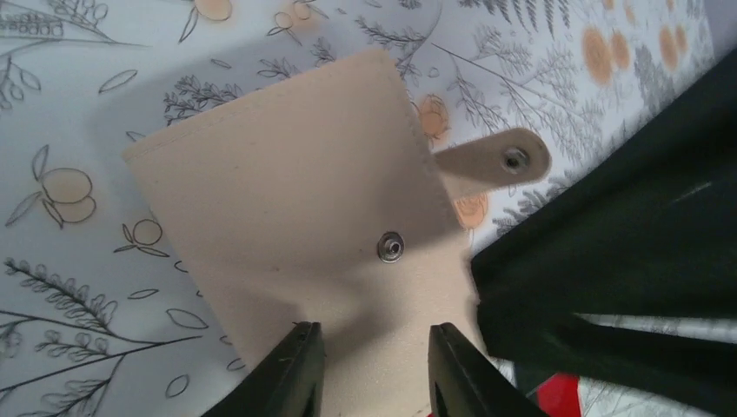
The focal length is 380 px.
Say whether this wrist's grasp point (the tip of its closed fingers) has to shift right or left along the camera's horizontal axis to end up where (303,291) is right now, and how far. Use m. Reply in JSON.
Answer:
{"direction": "left", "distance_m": 0.019}

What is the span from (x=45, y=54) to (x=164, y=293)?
6.5 centimetres

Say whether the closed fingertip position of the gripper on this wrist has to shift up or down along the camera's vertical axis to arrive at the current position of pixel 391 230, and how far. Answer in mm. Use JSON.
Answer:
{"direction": "up", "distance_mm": 28}

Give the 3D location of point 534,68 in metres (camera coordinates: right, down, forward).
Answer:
(0.092, -0.078, 0.211)

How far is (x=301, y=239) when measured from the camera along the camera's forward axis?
0.10 metres

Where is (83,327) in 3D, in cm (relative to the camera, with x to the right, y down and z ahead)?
(-6.9, 2.9, 8.9)

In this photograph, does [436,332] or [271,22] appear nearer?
[436,332]

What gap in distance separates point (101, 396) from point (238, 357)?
0.107 feet

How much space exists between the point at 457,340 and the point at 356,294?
0.03 meters

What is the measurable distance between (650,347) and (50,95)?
0.14 m

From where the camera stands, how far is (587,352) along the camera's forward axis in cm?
7.1

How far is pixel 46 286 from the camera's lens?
86mm

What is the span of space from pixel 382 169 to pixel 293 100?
3.0 centimetres

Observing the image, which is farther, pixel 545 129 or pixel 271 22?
pixel 545 129

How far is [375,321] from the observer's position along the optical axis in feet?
0.34

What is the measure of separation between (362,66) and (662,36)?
0.37 meters

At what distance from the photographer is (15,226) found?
0.276 feet

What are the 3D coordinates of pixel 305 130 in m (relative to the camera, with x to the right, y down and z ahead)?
(-0.016, -0.019, 0.093)

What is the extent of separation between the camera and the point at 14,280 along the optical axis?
8.3 cm

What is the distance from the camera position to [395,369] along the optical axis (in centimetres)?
10.7

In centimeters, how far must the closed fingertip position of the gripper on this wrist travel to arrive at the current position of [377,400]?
2.3

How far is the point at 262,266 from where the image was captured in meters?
0.09

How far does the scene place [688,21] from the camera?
14.98 inches

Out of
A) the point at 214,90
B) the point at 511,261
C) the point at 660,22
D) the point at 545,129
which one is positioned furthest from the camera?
the point at 660,22

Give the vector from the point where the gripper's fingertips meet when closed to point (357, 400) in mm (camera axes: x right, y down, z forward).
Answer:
(-5, 19, 9)

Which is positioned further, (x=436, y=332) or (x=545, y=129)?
(x=545, y=129)

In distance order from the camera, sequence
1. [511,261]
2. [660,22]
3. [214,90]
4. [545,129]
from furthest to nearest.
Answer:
[660,22] > [545,129] > [214,90] > [511,261]
